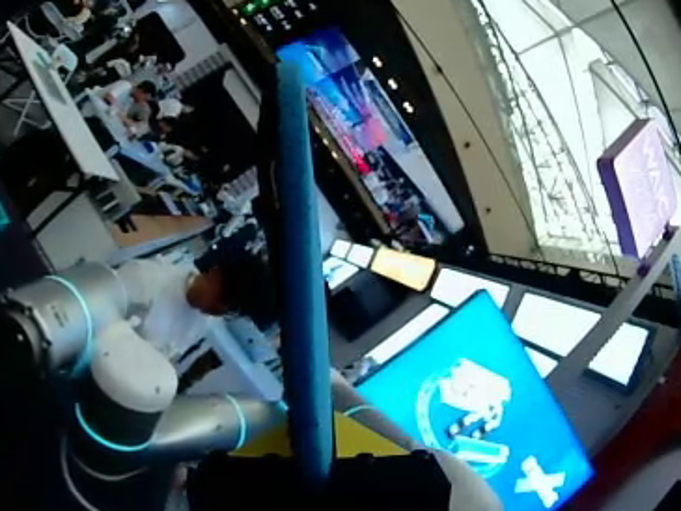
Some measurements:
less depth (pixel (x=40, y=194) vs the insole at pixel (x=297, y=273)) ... the insole at pixel (x=297, y=273)
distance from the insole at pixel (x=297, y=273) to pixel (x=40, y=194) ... 9.1 feet
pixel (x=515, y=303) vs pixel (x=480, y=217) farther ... pixel (x=480, y=217)
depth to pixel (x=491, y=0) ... 14.8 feet
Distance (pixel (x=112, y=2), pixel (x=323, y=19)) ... 11.6 feet
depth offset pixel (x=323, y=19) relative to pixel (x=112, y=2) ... 6.0 feet
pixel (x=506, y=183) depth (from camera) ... 19.1 feet
